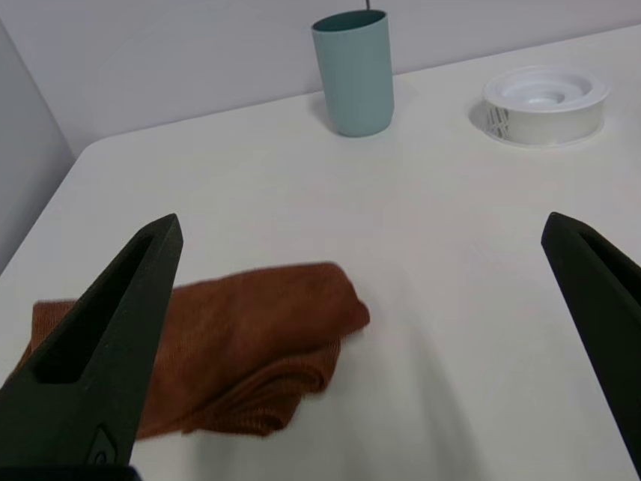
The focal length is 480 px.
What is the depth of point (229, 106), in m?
0.601
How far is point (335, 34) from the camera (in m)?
0.421
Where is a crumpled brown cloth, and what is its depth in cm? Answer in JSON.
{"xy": [250, 342], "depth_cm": 24.4}
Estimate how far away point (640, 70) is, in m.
0.500
